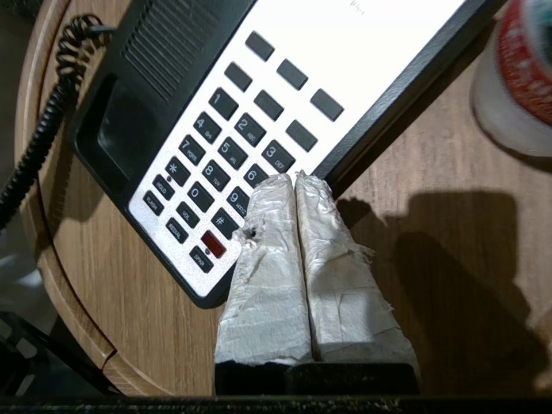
Is the spot at pixel (538, 357) nearer the camera than the spot at pixel (507, 125) is? Yes or no? no
what is distance of the spot at pixel (551, 252) to the camera
No need to be exact. Tell me briefly. That's 17 cm.
Which is nearer in depth, the spot at pixel (309, 102) or the spot at pixel (197, 332)? Tell me briefly. Pretty sure it's the spot at pixel (309, 102).
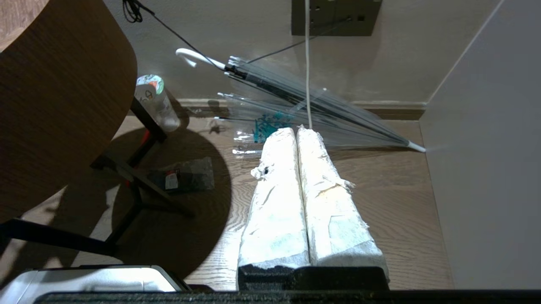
Is the spot at pixel (501, 134) nearer the camera than the spot at pixel (193, 137) is? Yes or no? yes
what is distance of the spot at pixel (20, 237) to the camera
No need to be exact. Tell me briefly. That's 46 cm.
Which is nearer in depth, the spot at pixel (468, 71) or the spot at pixel (62, 122)? Tell me briefly. Pretty sure it's the spot at pixel (62, 122).
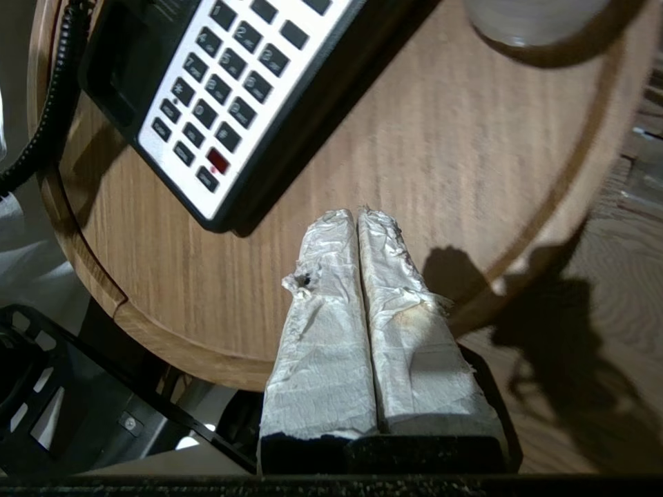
what is distance of the spot at pixel (525, 193) to the camera
No need to be exact. Tell me briefly. That's 21 cm.
Which is nearer in depth, the spot at pixel (581, 390) or the spot at pixel (602, 70)? Tell me briefly. Pretty sure it's the spot at pixel (602, 70).
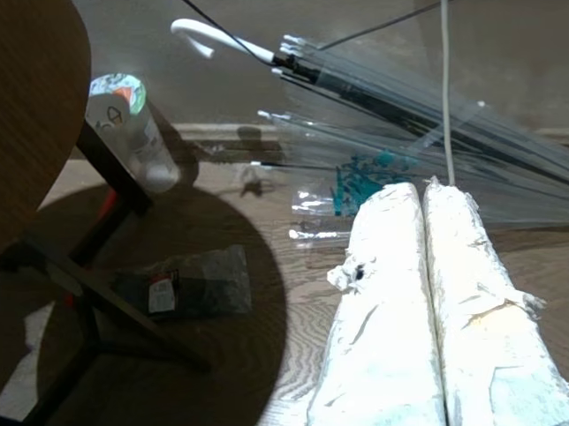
what is distance of the spot at pixel (272, 0) to the camera
No need to be exact. Tell me briefly. That's 65 cm.
Which is nearer in depth, the spot at pixel (516, 407) or the spot at pixel (428, 97)? Tell me briefly. Pretty sure it's the spot at pixel (516, 407).
